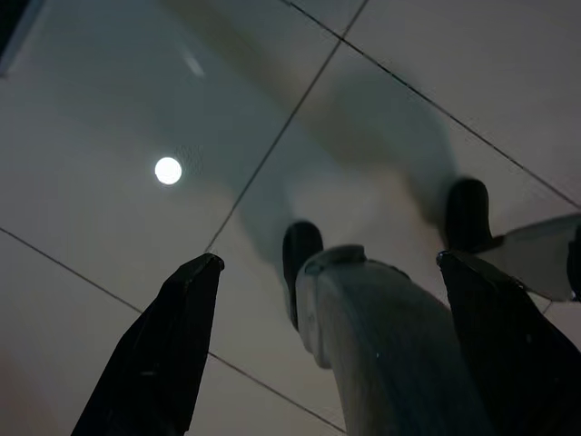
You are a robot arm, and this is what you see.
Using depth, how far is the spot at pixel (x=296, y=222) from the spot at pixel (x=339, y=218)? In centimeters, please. They're about 7.6 centimeters apart.
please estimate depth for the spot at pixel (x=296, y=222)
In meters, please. The depth is 0.638 meters.
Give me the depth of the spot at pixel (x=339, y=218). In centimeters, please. Somewhere near 64.0 centimeters.
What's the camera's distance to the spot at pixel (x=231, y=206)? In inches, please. That's 24.8 inches.
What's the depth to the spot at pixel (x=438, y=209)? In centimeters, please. Around 65.5 centimeters.
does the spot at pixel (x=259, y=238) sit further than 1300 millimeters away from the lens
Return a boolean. False
